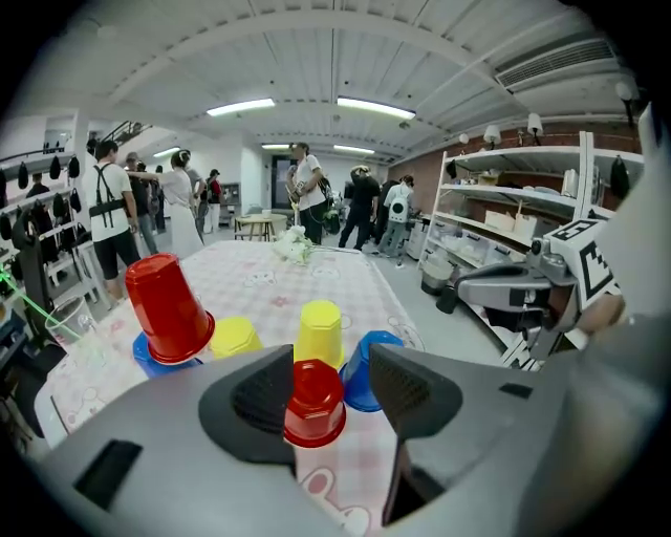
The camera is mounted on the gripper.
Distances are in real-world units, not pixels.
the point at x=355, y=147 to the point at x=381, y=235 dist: 290 cm
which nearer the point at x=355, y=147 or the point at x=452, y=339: the point at x=452, y=339
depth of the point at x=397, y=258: 301 cm
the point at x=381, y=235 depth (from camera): 334 cm
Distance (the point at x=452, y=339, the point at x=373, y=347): 172 cm
